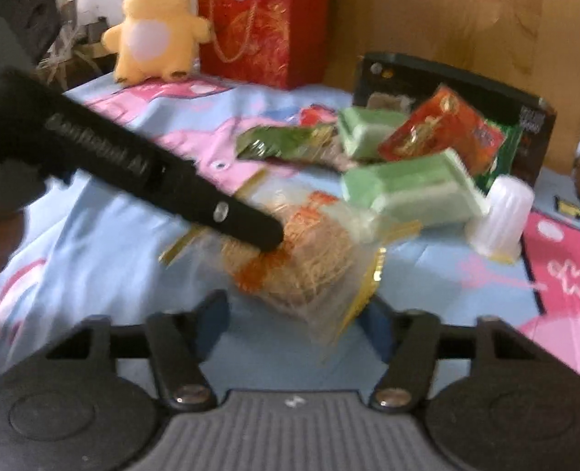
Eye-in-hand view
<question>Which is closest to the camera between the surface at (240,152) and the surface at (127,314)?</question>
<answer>The surface at (127,314).</answer>
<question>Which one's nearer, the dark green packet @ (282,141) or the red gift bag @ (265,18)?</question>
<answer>The dark green packet.</answer>
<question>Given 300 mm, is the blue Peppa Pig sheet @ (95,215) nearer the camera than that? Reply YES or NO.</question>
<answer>YES.</answer>
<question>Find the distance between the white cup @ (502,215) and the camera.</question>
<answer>181 mm.</answer>
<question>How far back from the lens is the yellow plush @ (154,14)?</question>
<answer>409 mm.</answer>
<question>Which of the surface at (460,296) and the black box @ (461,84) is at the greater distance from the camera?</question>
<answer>The black box @ (461,84).</answer>
